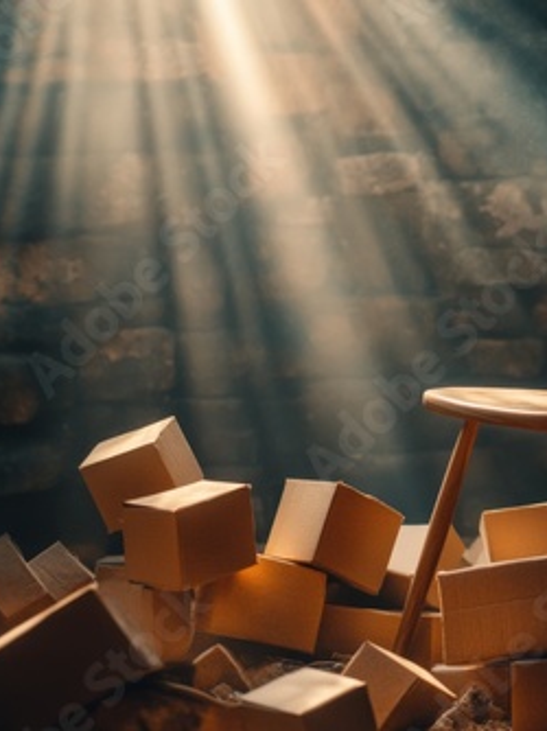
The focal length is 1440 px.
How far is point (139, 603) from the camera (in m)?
2.838
